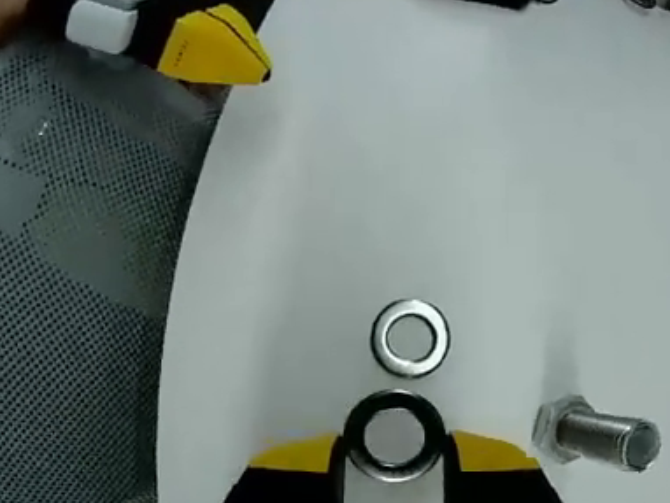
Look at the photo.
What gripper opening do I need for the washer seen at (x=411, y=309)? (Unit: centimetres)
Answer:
approx. 3.6cm
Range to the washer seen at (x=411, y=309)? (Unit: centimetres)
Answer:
approx. 17.6cm
